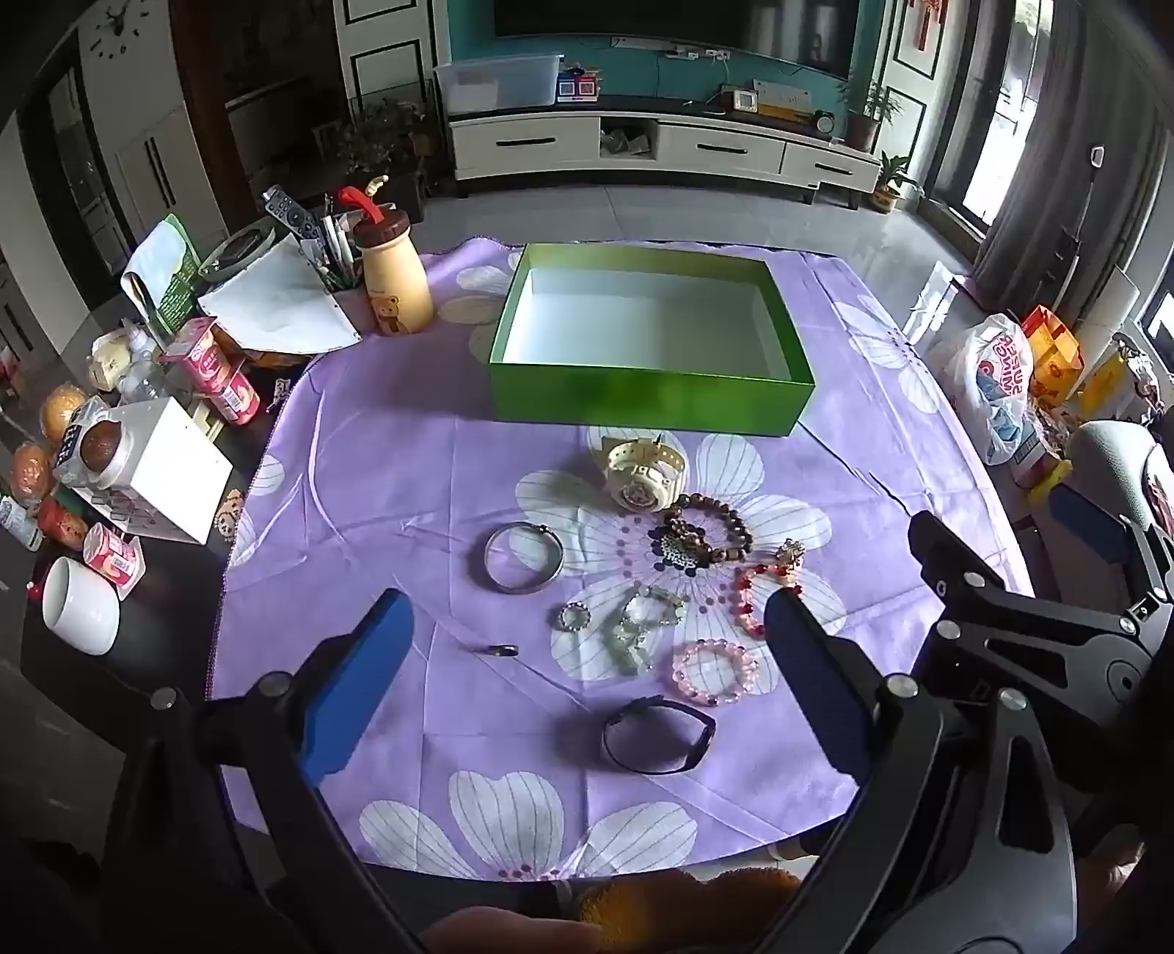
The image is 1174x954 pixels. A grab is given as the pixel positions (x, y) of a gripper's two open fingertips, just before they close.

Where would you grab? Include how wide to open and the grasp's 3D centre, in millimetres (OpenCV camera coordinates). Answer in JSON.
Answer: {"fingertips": [[778, 572], [801, 537]], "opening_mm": 39, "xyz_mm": [162, 71, 332]}

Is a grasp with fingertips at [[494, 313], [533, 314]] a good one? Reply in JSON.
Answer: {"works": true}

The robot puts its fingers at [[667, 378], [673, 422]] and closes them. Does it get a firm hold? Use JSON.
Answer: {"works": true}

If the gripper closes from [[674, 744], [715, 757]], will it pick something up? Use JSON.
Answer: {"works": true}

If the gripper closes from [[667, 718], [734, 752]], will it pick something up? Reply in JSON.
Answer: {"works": true}

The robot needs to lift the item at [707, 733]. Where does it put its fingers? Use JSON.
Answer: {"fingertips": [[676, 738], [715, 753]]}

